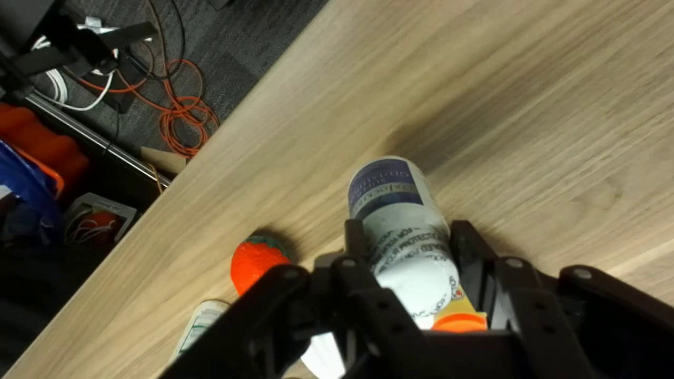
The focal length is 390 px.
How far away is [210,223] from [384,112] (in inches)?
6.50

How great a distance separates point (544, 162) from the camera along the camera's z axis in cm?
25.7

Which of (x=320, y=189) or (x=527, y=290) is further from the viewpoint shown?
(x=320, y=189)

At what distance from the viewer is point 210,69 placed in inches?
52.67

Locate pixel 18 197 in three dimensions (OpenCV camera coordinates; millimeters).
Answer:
(-1051, 20, 1267)

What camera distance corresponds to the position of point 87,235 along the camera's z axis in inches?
54.07

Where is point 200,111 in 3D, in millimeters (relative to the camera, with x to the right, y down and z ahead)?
(-507, -293, 1419)

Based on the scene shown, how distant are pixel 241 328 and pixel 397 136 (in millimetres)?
188

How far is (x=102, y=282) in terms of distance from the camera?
361 millimetres

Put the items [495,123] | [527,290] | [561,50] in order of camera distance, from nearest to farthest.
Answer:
[527,290], [561,50], [495,123]

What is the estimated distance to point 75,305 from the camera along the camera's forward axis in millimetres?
381

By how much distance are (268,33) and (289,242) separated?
111.2cm

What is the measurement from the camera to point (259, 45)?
1.278 metres

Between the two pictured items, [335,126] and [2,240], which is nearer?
[335,126]

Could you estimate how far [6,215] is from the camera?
50.42 inches

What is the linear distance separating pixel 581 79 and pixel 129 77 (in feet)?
4.901

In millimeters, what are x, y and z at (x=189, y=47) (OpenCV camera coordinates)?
(-505, -489, 1306)

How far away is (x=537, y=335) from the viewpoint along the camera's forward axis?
0.086 metres

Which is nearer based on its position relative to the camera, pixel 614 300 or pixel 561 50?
pixel 614 300

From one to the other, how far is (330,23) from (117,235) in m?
1.454

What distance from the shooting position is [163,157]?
1.530 metres

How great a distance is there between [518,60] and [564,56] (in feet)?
0.081

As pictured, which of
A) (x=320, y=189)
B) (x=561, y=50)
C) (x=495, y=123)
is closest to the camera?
(x=561, y=50)
